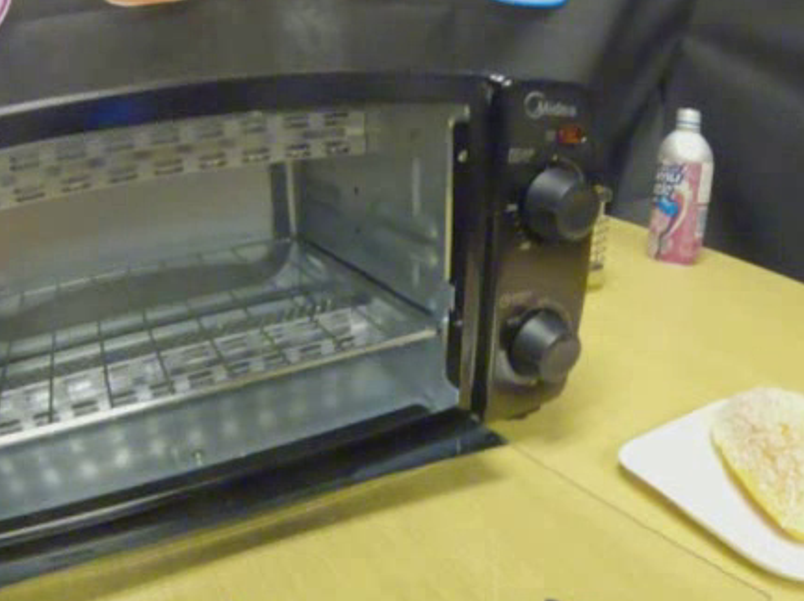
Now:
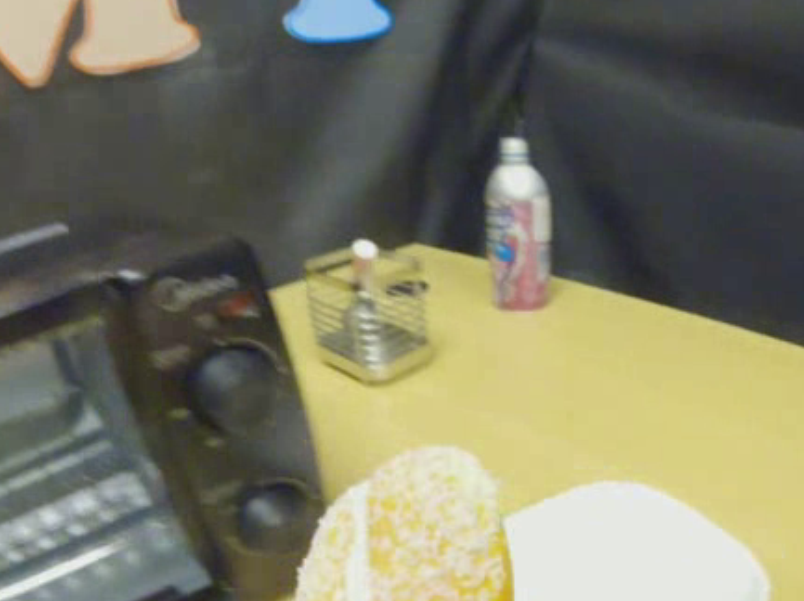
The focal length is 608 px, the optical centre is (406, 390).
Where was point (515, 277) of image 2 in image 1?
[674, 231]
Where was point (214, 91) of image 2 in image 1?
[406, 26]
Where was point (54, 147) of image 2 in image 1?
[250, 48]
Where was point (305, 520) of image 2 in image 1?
[567, 349]
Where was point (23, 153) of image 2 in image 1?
[220, 47]
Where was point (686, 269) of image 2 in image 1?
[801, 267]
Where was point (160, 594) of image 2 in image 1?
[399, 413]
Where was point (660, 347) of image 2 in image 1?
[795, 312]
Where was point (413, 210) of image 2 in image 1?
hidden
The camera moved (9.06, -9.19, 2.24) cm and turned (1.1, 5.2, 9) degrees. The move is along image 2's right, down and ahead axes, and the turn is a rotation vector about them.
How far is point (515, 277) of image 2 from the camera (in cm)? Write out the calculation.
Same point in image 1: (674, 231)
Lens distortion: too large to triangulate
Estimated depth ≈ 61.2 cm
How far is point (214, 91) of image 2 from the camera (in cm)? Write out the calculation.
Same point in image 1: (406, 26)
Lens distortion: too large to triangulate
Estimated depth ≈ 61.4 cm
